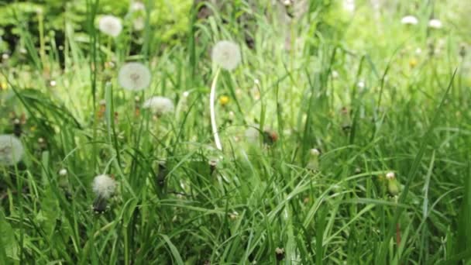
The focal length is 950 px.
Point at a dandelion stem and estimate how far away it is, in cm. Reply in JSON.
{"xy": [212, 110], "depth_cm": 129.2}
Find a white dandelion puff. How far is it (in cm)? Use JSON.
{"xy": [134, 76], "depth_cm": 132.1}
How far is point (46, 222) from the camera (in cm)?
111.5
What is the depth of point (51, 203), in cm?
111.3
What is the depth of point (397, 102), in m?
1.765
